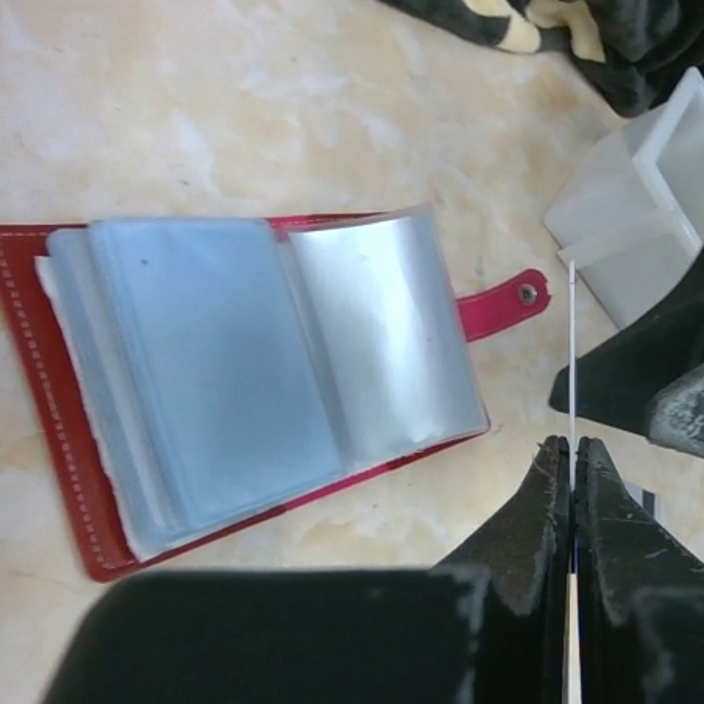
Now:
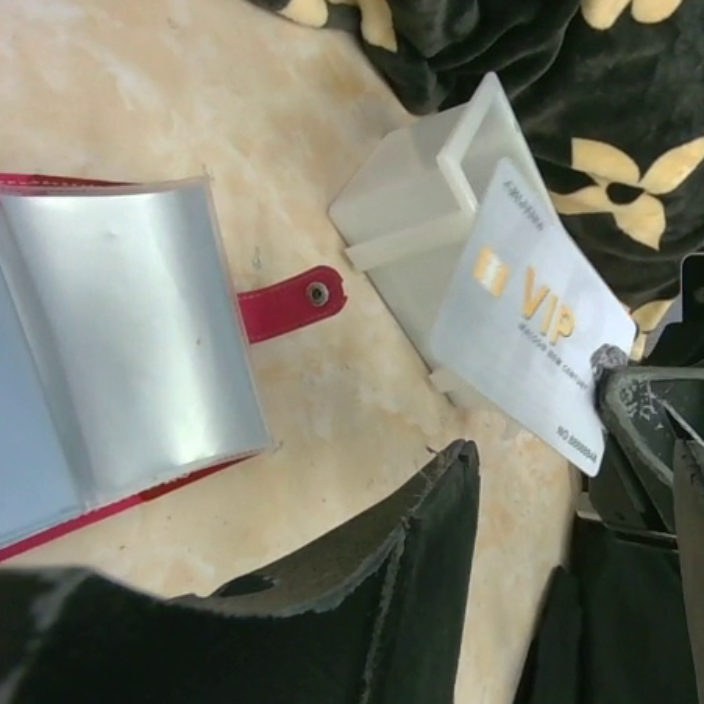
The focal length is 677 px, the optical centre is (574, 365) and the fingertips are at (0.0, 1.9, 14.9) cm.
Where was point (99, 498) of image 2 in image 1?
[356, 465]
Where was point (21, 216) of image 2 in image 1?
[302, 248]
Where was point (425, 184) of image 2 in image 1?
[629, 184]
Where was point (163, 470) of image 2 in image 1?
[402, 445]
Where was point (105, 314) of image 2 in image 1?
[359, 321]
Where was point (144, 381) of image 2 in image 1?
[387, 373]
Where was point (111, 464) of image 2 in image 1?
[365, 438]
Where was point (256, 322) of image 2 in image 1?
[477, 321]
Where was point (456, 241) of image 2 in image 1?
[655, 237]
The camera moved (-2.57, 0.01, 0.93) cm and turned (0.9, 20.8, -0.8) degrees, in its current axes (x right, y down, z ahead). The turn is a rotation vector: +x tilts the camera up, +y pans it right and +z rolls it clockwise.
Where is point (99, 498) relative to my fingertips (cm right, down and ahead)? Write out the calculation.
Same point in image 1: (356, 465)
Lens distortion: too large to triangulate
Depth ≈ 19.3 cm
Right of the camera ≈ -13.8 cm
Down from the camera ≈ 3.9 cm
From the fingertips = (right, down, depth) − fingertips = (-13.8, 3.9, 19.3) − (0.0, 1.9, 14.9) = (-13.8, 2.0, 4.4) cm
Between the fingers? no
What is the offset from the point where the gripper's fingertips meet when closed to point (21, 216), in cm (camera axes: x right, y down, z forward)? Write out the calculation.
Same point in image 1: (302, 248)
Lens distortion: too large to triangulate
Depth ≈ 18.9 cm
Right of the camera ≈ -15.7 cm
Down from the camera ≈ -4.2 cm
From the fingertips = (right, down, depth) − fingertips = (-15.7, -4.2, 18.9) − (0.0, 1.9, 14.9) = (-15.7, -6.1, 4.0) cm
Between the fingers? no
